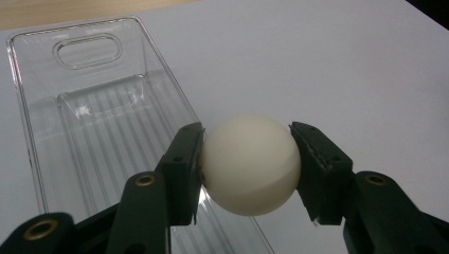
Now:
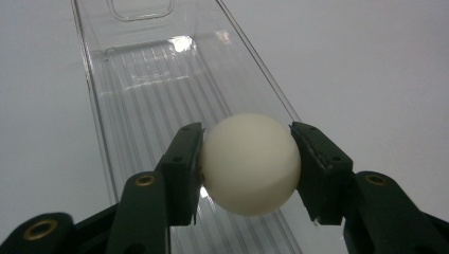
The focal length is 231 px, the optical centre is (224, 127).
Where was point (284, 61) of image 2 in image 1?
[233, 91]
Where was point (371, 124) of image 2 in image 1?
hidden
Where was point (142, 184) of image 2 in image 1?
on the gripper
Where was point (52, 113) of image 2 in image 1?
[4, 166]
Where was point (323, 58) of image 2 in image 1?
[270, 85]
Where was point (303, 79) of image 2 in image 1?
[251, 108]
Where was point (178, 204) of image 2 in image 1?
on the gripper
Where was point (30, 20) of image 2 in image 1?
out of view
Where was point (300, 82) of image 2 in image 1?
[248, 110]
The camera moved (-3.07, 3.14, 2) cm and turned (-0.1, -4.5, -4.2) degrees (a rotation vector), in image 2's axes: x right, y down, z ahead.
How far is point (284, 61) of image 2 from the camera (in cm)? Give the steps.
Same point in image 1: (233, 91)
Lens distortion: small
Corrected for the turn = (233, 91) rotated by (0.1, 4.5, 4.2) degrees = (254, 92)
Parallax in y = 92 - 61 = 31 px
Pixels from centre = 92 - 127 = -35 px
Depth = (focal length * move down - pixels from centre * move ahead) / parallax = (231 * 3.14 - (-35) * 2) / 31 = (725.34 - (-70)) / 31 = 795.34 / 31 = 25.7 cm
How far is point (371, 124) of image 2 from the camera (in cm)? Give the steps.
Same point in image 1: hidden, so can't triangulate
Depth by eye ≈ 23.1 cm
